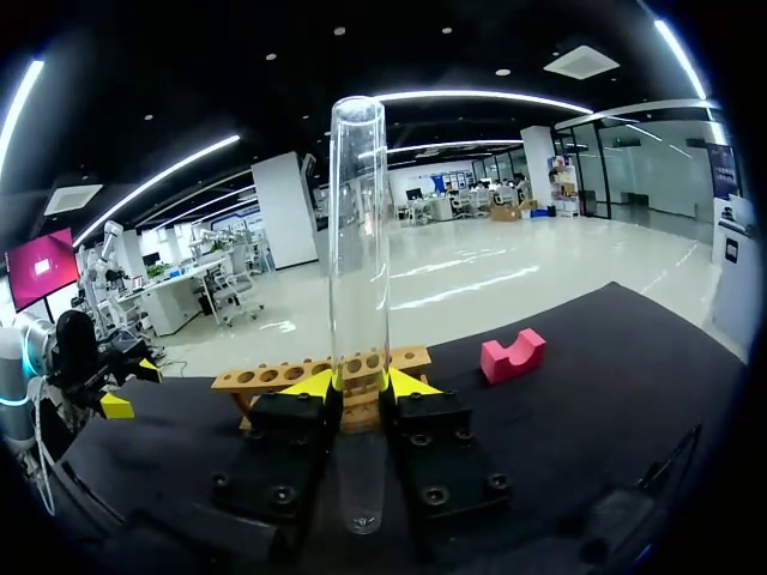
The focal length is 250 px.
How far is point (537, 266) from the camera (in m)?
2.647
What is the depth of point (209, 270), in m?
3.111
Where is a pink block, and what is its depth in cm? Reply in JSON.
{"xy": [501, 364], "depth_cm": 25.4}
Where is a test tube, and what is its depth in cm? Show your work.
Position in the image: (361, 210)
Opposite edges: (331, 315), (387, 315)
Size in pixels = 387 − 331 = 56 px
Real size ≈ 2.1 cm
Distance = focal length × real size ÷ size in pixels = 250 × 2.1 ÷ 56 = 9.4 cm
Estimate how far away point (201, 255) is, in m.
3.829
